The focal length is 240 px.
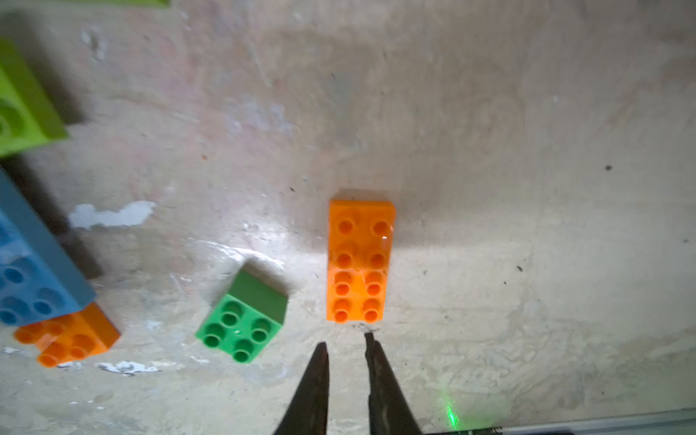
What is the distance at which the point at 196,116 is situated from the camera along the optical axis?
10.3 centimetres

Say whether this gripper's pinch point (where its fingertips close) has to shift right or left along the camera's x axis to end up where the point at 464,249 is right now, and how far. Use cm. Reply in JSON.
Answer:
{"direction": "right", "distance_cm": 6.6}

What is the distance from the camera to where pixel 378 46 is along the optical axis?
0.324 feet

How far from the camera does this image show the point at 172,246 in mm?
124

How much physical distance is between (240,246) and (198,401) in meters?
0.121

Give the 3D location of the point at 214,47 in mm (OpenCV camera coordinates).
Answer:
(-51, -61, 95)

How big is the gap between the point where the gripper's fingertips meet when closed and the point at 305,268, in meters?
0.052

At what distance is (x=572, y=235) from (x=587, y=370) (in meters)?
0.121

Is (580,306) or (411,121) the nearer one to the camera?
(411,121)

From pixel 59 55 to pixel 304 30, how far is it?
0.305 ft

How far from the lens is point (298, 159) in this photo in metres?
0.113

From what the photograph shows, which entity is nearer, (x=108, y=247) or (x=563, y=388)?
(x=108, y=247)

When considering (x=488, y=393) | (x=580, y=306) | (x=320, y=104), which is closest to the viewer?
(x=320, y=104)

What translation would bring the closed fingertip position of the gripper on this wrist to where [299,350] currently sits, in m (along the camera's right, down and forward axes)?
(-0.030, 0.029, 0.061)

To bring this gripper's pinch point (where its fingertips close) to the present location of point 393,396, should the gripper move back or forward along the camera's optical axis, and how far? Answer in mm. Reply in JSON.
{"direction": "back", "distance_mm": 27}

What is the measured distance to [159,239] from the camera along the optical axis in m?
0.122

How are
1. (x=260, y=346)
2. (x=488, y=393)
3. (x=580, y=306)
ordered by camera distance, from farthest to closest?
1. (x=488, y=393)
2. (x=580, y=306)
3. (x=260, y=346)

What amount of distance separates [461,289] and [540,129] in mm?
88

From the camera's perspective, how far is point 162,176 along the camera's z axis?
0.111 m

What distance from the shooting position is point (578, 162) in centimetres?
12.3

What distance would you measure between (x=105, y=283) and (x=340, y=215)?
13.0 cm

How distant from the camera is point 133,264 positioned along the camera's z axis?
126mm

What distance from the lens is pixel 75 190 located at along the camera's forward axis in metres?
0.111

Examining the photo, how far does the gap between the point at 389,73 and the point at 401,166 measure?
0.038 m

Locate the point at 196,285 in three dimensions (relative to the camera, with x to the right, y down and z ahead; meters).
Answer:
(-0.082, 0.035, 0.134)

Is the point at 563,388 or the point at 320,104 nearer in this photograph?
the point at 320,104

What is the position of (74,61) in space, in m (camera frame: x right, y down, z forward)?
(-0.104, -0.056, 0.094)
